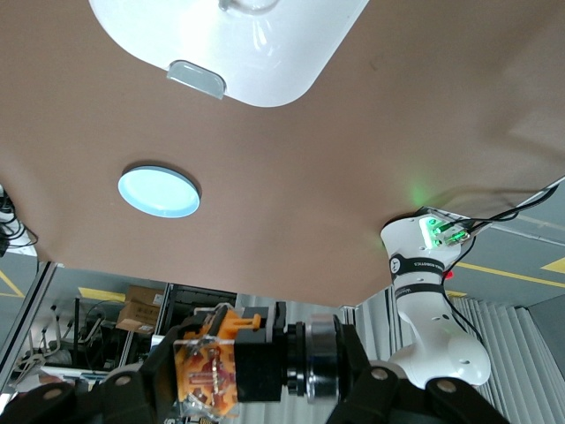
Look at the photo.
I'd like to know which is nearer the camera: the surface at (x=177, y=246) or the surface at (x=395, y=251).

The surface at (x=395, y=251) is nearer the lens.

Let me check the distance from the surface at (x=350, y=163) to the surface at (x=395, y=251).

The distance is about 277 mm.

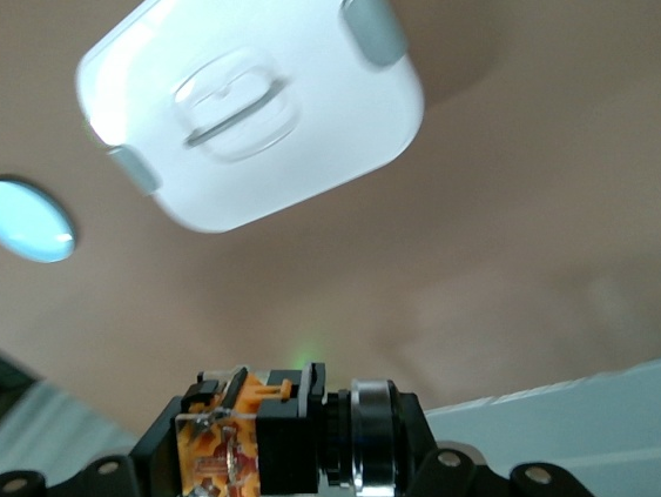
I'd like to know which is nearer the camera: the surface at (x=349, y=244) or the surface at (x=453, y=370).

The surface at (x=349, y=244) is nearer the lens.

Let me check the distance from the surface at (x=294, y=155) to the surface at (x=602, y=235).

The distance is about 452 mm.

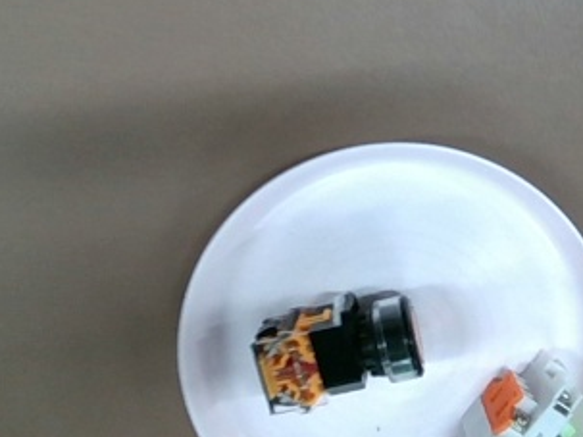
I'd like to know which is nearer the camera: the surface at (x=147, y=397) or the surface at (x=510, y=4).

The surface at (x=510, y=4) is nearer the lens.

Let me check the distance from the surface at (x=508, y=131) to the surface at (x=541, y=422).

The distance is about 120 mm.

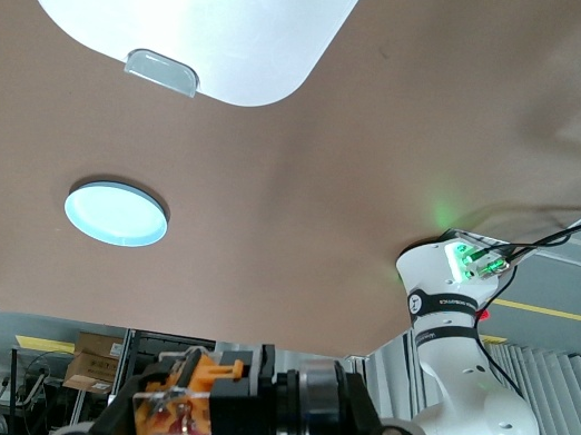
I'd like to know which is nearer the camera: the surface at (x=232, y=56) or the surface at (x=52, y=105).

The surface at (x=232, y=56) is nearer the lens.

Let me check the distance from the surface at (x=504, y=150) to the surface at (x=165, y=51).

The distance is about 540 mm.

